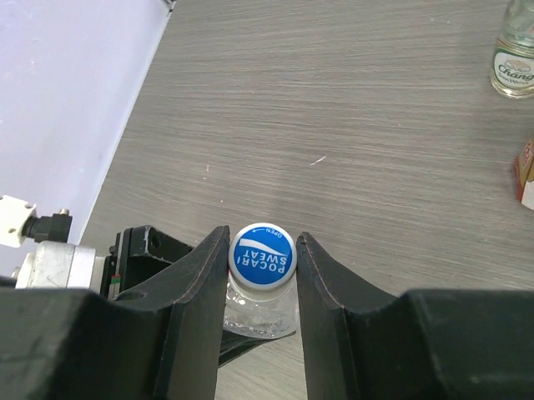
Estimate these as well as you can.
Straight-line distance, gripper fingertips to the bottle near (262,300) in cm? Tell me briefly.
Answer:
I'd put it at 2.7 centimetres.
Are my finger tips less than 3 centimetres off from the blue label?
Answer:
Yes
